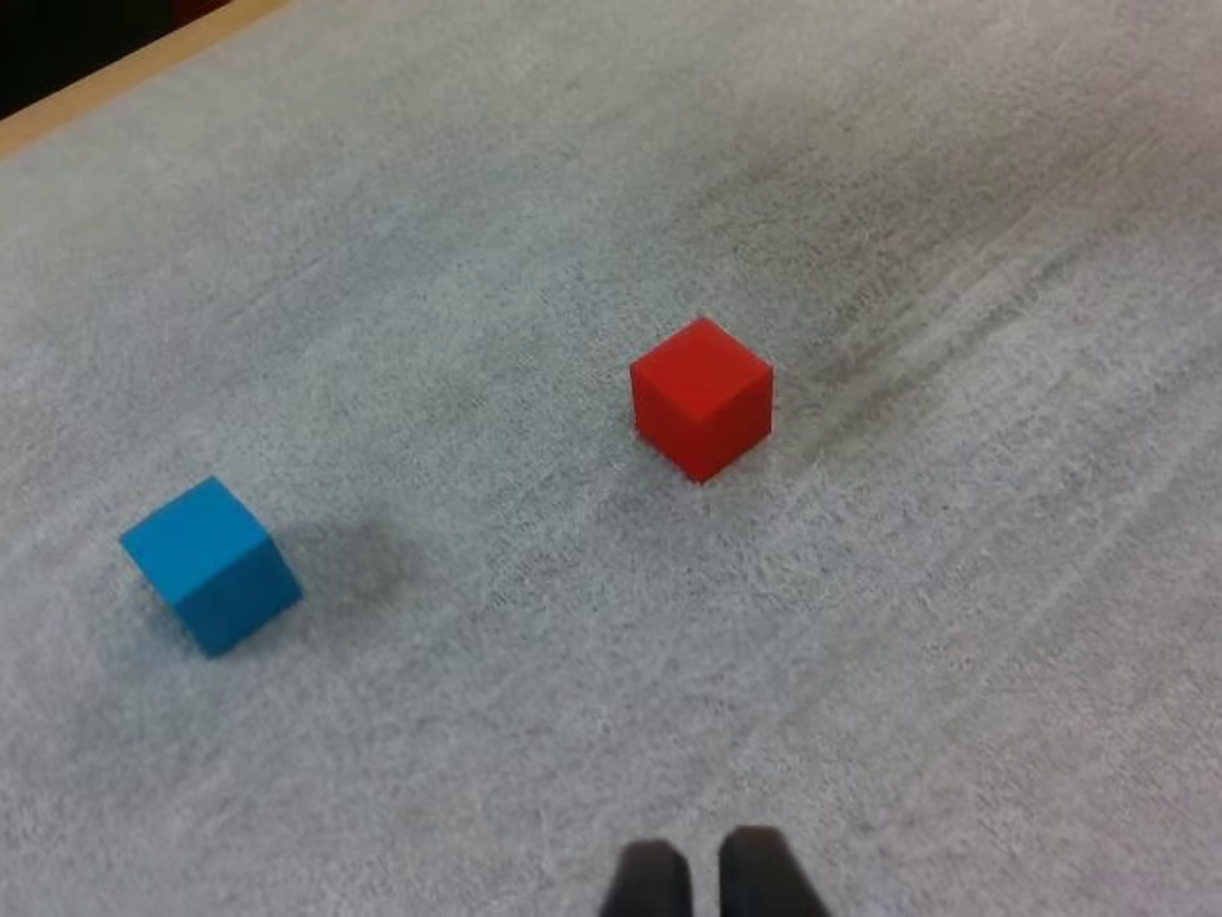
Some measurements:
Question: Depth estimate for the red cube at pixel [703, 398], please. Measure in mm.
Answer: 420 mm

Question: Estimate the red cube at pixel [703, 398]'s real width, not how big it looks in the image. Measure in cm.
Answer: 5.5 cm

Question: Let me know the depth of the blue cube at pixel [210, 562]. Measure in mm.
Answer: 392 mm

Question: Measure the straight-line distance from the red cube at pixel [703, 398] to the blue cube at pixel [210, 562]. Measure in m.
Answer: 0.179 m

